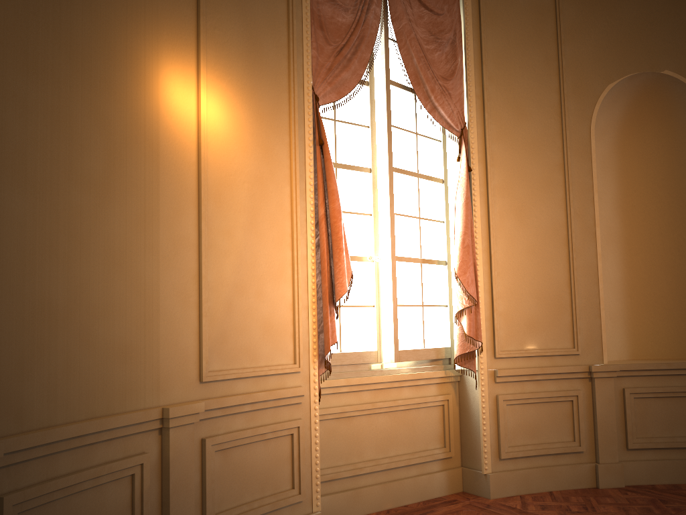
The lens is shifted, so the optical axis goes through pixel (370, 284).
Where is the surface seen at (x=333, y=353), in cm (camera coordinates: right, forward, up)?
(-24, 383, -44)

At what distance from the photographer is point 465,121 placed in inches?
174

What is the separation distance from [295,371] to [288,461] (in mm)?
490

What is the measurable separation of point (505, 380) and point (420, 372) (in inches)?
24.4

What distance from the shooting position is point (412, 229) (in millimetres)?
4213

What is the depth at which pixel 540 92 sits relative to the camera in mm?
4554

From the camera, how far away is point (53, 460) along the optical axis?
2.09 metres

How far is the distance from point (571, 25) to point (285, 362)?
11.4ft

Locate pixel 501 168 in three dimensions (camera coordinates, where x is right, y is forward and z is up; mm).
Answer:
(972, 4410, 863)

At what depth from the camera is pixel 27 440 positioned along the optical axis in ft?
6.34

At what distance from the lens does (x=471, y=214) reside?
4242 mm

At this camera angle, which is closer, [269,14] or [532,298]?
[269,14]

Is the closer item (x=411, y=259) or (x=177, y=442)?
(x=177, y=442)

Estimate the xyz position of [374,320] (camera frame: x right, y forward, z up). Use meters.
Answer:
(0.03, 4.05, -0.24)

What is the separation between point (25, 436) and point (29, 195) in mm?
811

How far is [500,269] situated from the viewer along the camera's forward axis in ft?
14.2

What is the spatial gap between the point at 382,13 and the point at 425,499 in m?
3.37

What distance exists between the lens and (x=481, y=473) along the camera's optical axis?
419cm

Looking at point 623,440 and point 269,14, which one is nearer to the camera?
point 269,14

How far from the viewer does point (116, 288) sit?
242 centimetres

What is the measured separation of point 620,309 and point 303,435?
9.85 ft

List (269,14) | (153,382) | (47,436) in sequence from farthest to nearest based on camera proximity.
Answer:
(269,14) > (153,382) > (47,436)

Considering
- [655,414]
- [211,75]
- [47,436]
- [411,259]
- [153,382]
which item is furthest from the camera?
[655,414]
